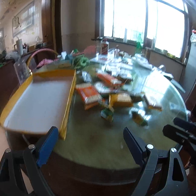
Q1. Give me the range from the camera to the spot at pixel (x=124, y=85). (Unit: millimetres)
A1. About 423 millimetres

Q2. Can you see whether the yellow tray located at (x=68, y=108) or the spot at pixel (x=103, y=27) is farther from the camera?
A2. The spot at pixel (x=103, y=27)

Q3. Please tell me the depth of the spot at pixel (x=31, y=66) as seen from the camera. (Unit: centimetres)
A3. About 107.5 centimetres

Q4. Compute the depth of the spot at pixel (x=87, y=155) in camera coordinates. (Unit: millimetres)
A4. About 196 millimetres

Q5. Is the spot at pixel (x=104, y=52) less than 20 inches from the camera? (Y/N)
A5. N

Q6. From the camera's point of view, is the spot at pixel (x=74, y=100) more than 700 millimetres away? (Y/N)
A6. N

